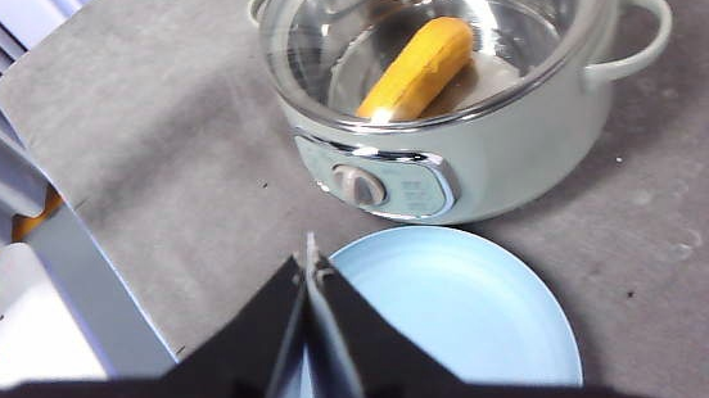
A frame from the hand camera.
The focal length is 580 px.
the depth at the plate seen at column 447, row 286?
41.4cm, roughly.
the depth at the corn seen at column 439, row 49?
43.8cm, roughly.
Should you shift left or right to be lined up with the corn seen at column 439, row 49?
Right, I think.
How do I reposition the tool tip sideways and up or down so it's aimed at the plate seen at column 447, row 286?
Slide 10.0cm right and 16.5cm down.
